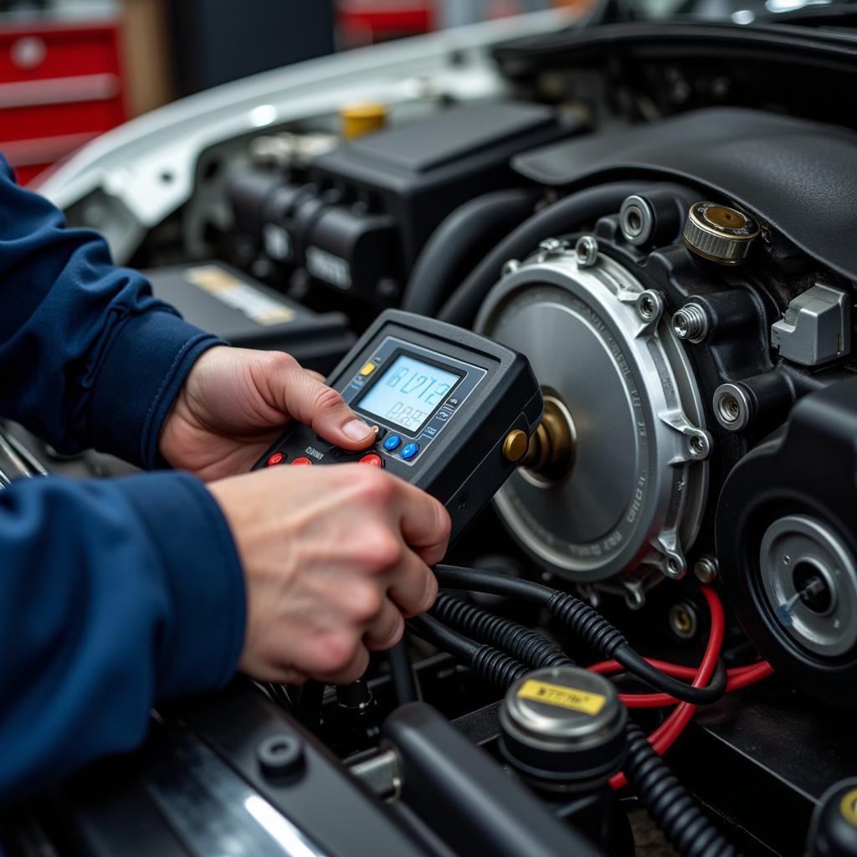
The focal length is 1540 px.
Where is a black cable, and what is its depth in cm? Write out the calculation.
Location: (581, 628)
Edge pixels: (437, 566), (720, 697)
Apparent span = √((720 − 437)² + (697 − 566)²) = 312 px
Physical span ≈ 15.2 cm
Depth = focal length × physical span / apparent span = 1540 × 15.2 / 312 = 75.0 cm
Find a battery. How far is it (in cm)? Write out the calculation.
Location: (251, 313)
Edge pixels: (143, 272), (347, 351)
Apparent span = √((347 − 143)² + (351 − 272)²) = 219 px
Physical span ≈ 15.0 cm
Depth = focal length × physical span / apparent span = 1540 × 15.0 / 219 = 105.5 cm
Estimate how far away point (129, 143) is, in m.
1.272
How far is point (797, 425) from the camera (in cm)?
66.2
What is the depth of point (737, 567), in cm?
71.7
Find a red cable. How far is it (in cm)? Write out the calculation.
Location: (700, 680)
Edge pixels: (622, 787), (721, 605)
Apparent span = √((721 − 622)² + (787 − 605)²) = 207 px
Physical span ≈ 10.2 cm
Depth = focal length × physical span / apparent span = 1540 × 10.2 / 207 = 75.9 cm
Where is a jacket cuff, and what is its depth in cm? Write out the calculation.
Location: (192, 582)
Edge pixels: (172, 472), (210, 690)
Apparent span = √((210 − 172)² + (690 − 472)²) = 221 px
Physical span ≈ 9.3 cm
Depth = focal length × physical span / apparent span = 1540 × 9.3 / 221 = 64.8 cm
